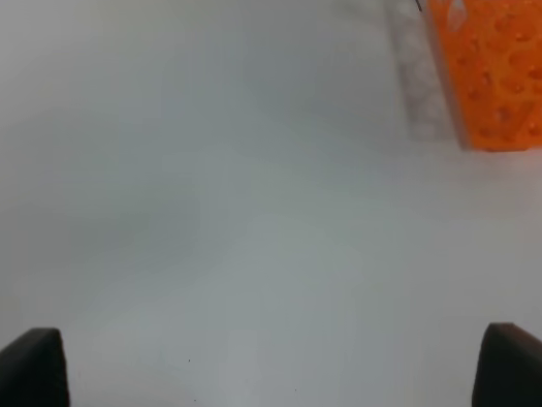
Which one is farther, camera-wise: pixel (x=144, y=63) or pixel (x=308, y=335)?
pixel (x=144, y=63)
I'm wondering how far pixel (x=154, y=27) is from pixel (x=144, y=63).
1.7 inches
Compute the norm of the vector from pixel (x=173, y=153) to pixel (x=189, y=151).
0.4 inches
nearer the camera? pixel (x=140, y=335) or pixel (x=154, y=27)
pixel (x=140, y=335)
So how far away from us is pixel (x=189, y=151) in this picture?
17.0 inches
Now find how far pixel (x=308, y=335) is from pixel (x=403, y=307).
2.4 inches
